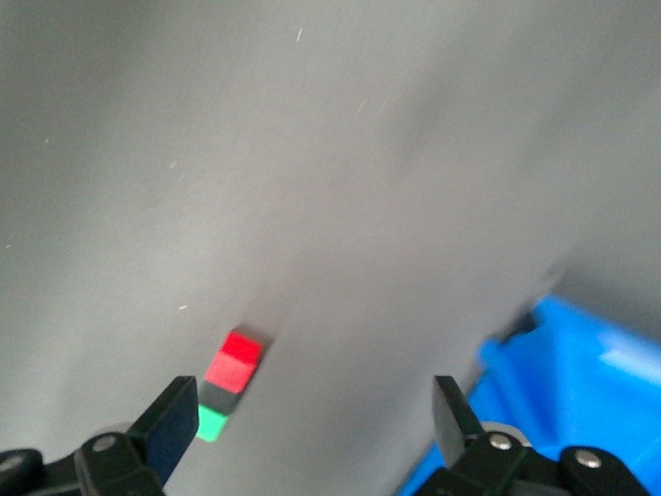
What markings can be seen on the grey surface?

It has a few small, pale specks or scratches scattered over it.

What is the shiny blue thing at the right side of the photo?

It looks like a piece of smooth blue plastic, but exactly what it is isn't clear.

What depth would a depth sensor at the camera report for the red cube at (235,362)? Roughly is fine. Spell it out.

three hundred sixty-two millimetres

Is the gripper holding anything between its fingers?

No, nothing is held between them.

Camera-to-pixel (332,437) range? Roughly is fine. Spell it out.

four hundred twenty-five millimetres

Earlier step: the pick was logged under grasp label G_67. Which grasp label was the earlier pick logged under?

The earlier pick was logged under grasp label G_67.

